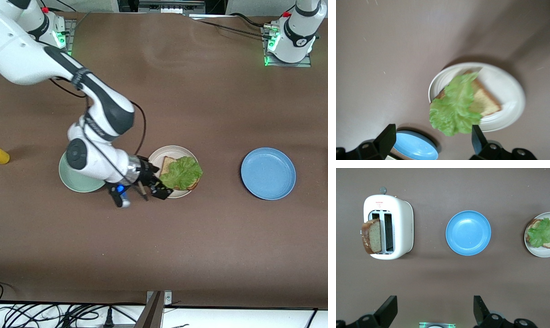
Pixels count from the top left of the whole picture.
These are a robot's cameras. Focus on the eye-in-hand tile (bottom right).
- How far sideways must you move the gripper to be aligned with the toaster at 401,227?
- Left 13.6 cm
- How much approach distance remains between the fingertips and the toaster at 401,227?
- 28.9 cm
- In this wrist-cam shot, should you move up or down to point straight at the toaster at 401,227?
- Up
